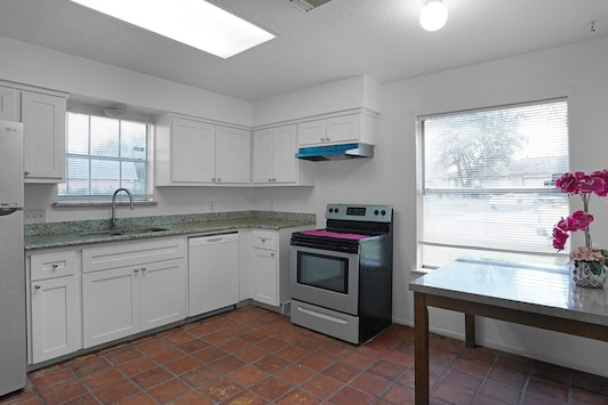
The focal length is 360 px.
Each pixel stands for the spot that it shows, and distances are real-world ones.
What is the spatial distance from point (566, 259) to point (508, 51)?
5.54 feet

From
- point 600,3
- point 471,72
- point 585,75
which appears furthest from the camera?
point 471,72

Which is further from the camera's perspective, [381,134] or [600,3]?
[381,134]

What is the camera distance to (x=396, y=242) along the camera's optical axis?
3621 mm

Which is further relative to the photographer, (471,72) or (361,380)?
(471,72)

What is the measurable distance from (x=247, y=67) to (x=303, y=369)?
2598mm

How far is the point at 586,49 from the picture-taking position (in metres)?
2.70

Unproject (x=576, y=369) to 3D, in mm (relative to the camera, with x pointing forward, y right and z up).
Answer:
(2703, 2008, -1231)

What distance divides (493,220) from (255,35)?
247cm

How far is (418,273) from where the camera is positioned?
3471mm

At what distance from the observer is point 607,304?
181 cm

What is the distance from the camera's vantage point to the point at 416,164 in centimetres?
350

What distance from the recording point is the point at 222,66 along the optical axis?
128 inches

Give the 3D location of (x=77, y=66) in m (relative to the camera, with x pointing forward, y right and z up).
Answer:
(2.96, -1.89, 1.13)

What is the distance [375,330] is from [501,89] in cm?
235

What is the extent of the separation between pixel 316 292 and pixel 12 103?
2870 mm

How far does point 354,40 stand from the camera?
8.86ft

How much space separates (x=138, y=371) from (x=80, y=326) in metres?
0.61

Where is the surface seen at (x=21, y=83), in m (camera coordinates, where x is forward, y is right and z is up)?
(2.67, -2.14, 0.90)

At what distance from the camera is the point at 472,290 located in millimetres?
2028

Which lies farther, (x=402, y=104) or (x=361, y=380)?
(x=402, y=104)

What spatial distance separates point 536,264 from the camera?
2.77 metres

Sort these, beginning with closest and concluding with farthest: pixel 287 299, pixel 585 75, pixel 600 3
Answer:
pixel 600 3
pixel 585 75
pixel 287 299
